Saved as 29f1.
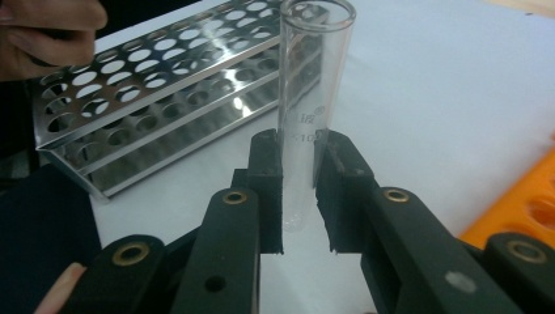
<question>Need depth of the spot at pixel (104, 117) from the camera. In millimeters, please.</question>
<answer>192 millimetres.</answer>
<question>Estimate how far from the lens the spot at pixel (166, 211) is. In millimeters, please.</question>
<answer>221 millimetres.</answer>
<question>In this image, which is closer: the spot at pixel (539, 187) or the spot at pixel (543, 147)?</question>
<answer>The spot at pixel (539, 187).</answer>
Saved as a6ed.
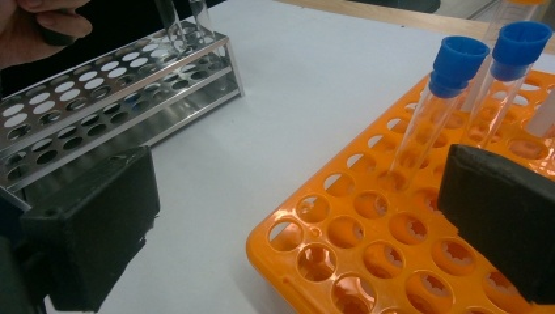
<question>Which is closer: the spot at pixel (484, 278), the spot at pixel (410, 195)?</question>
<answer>The spot at pixel (484, 278).</answer>
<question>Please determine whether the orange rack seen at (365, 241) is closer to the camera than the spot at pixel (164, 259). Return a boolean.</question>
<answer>True</answer>
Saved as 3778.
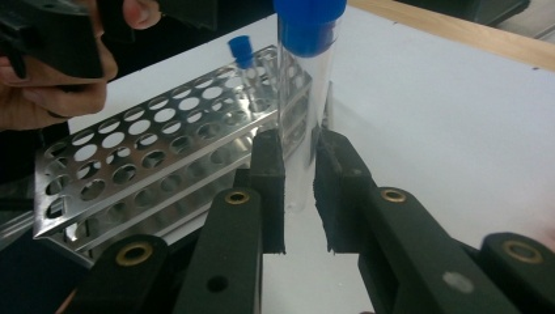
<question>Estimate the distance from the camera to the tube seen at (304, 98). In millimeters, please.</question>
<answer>68 millimetres.</answer>
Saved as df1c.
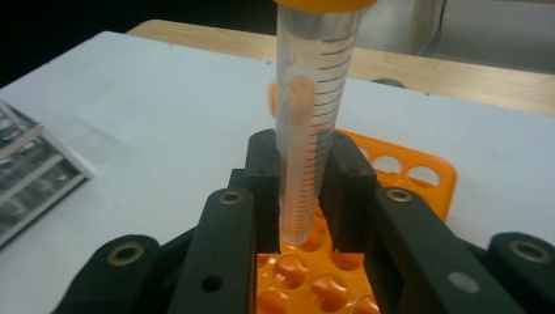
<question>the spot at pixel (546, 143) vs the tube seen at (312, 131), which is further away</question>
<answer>The spot at pixel (546, 143).</answer>
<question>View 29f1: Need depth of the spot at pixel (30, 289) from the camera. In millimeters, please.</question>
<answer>230 millimetres.</answer>
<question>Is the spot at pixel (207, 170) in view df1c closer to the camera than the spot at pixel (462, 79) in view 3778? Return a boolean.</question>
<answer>True</answer>
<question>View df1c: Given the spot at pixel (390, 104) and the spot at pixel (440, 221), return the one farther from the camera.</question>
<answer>The spot at pixel (390, 104).</answer>
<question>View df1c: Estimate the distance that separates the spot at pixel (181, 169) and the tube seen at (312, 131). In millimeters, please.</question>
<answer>233 millimetres.</answer>
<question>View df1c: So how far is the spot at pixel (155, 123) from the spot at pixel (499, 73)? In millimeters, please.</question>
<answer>408 millimetres.</answer>
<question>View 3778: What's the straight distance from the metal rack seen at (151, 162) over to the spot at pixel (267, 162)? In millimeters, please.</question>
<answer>162 millimetres.</answer>
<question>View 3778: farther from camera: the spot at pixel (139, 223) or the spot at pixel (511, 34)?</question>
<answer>The spot at pixel (511, 34).</answer>
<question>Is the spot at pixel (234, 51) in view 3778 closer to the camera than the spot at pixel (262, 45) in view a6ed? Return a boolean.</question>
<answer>True</answer>
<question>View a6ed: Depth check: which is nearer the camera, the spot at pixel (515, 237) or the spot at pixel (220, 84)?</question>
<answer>The spot at pixel (515, 237).</answer>
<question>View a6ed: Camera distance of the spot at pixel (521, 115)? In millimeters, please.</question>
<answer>184 millimetres.</answer>
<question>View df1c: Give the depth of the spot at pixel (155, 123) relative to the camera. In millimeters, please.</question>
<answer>337 millimetres.</answer>
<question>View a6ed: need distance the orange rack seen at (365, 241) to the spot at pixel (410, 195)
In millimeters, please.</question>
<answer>39 millimetres.</answer>
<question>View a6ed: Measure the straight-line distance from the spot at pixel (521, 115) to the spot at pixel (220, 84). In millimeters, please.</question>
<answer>275 millimetres.</answer>
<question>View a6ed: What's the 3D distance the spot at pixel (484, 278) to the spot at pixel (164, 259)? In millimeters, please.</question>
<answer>196 millimetres.</answer>
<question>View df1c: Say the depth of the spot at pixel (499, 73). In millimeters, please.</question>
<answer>329 millimetres.</answer>
